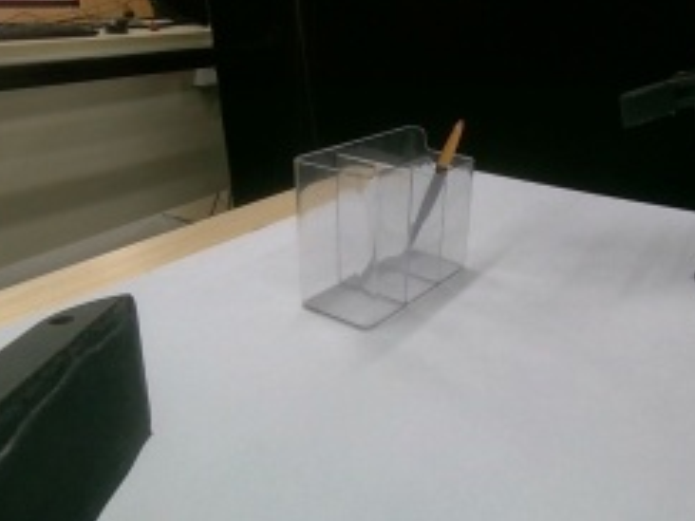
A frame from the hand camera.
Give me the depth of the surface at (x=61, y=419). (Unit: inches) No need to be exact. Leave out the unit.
3
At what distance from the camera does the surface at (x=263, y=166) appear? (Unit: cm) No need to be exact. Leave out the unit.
157
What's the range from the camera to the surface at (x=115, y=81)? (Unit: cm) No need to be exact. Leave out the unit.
163
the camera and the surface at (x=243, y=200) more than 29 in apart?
Yes
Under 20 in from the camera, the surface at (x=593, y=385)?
Yes
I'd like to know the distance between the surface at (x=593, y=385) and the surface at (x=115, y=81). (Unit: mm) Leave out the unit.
1593
